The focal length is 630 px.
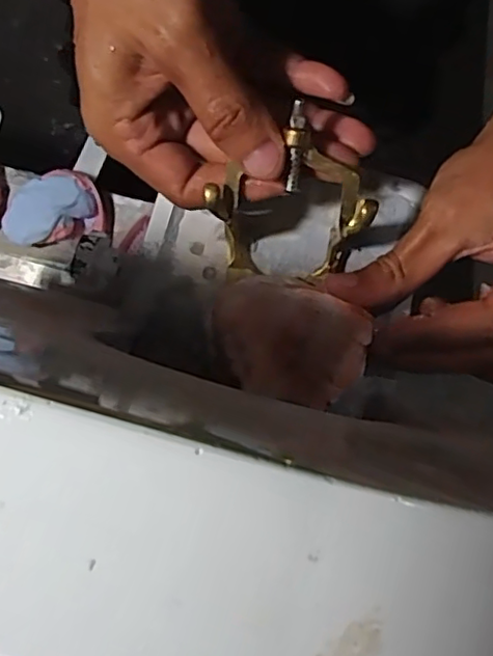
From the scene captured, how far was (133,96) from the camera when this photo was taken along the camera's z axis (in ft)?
0.758

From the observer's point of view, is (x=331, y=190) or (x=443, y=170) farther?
(x=331, y=190)

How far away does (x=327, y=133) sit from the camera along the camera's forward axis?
0.246m

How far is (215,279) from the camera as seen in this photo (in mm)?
296

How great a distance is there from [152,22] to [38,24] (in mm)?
1382

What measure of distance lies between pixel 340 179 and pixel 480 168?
2.37 inches

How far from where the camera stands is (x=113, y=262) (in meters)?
0.302

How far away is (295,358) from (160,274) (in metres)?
0.076

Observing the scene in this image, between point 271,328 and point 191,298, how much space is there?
4.6cm

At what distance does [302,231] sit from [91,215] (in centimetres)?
22.5

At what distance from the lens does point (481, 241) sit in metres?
0.254

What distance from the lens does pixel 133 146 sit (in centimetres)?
24.3

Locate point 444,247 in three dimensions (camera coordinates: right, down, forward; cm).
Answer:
(8.0, -3.6, 25.8)

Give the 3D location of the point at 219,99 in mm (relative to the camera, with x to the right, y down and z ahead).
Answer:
(-10, -84, 216)

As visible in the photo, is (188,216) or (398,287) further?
(188,216)

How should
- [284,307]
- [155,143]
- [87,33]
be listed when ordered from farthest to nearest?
[284,307] → [155,143] → [87,33]

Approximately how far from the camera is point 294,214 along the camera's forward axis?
29.5 cm

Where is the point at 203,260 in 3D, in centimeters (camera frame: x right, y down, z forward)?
(-2.1, -3.6, 29.7)

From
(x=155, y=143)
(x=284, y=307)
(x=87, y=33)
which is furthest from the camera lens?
(x=284, y=307)

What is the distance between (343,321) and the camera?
26.4cm

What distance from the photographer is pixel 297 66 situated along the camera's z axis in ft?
0.796

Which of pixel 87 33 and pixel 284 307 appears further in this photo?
pixel 284 307
